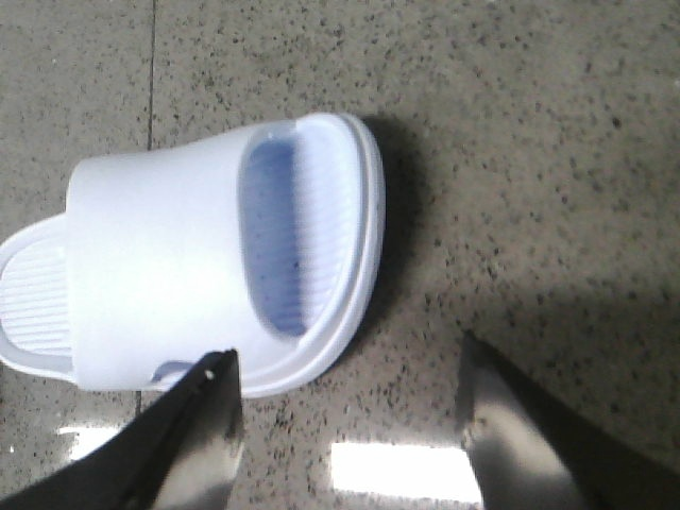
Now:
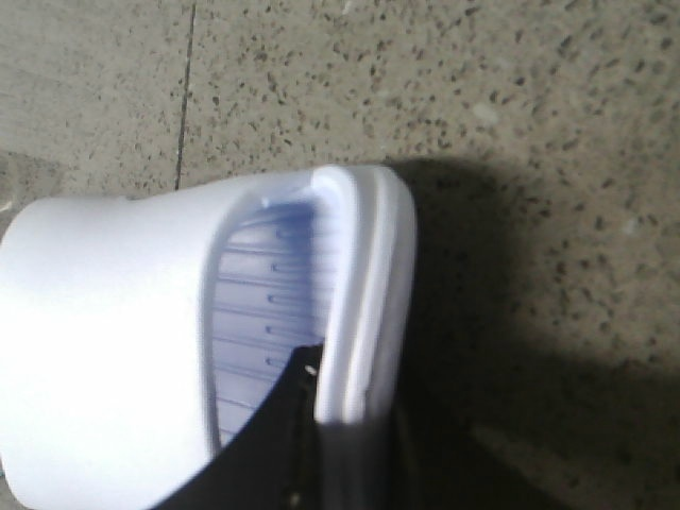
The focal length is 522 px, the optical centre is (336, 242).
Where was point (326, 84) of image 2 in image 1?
[258, 95]
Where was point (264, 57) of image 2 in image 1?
[212, 86]
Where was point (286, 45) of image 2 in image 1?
[227, 76]
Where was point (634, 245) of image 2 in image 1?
[432, 142]
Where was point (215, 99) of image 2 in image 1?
[176, 118]
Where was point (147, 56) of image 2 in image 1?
[113, 99]
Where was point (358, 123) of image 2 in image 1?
[282, 114]
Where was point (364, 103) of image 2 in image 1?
[285, 102]
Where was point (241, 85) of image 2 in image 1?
[196, 105]
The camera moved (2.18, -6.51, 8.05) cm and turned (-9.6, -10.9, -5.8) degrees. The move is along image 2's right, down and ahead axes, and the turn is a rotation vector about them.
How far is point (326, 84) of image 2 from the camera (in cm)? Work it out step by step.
Same point in image 1: (258, 95)
Lens distortion: small
Without the rotation = (258, 95) rotated by (9.6, 10.9, 5.8) degrees = (377, -6)
Disparity in y = -6 - 84 = -90 px
Pixels from centre = -6 - 242 = -248 px
Depth = (focal length * move down - pixels from centre * move ahead) / disparity = (522 * (-6.51) - (-248) * 8.05) / (-90) = (-3398.22 - (-1996.4)) / (-90) = -1401.82 / (-90) = 15.6 cm
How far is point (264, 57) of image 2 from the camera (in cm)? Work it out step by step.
Same point in image 1: (212, 86)
Lens distortion: small
Without the rotation = (212, 86) rotated by (9.6, 10.9, 5.8) degrees = (330, -18)
Disparity in y = -18 - 57 = -75 px
Pixels from centre = -18 - 242 = -260 px
Depth = (focal length * move down - pixels from centre * move ahead) / disparity = (522 * (-6.51) - (-260) * 8.05) / (-75) = (-3398.22 - (-2093)) / (-75) = -1305.22 / (-75) = 17.4 cm
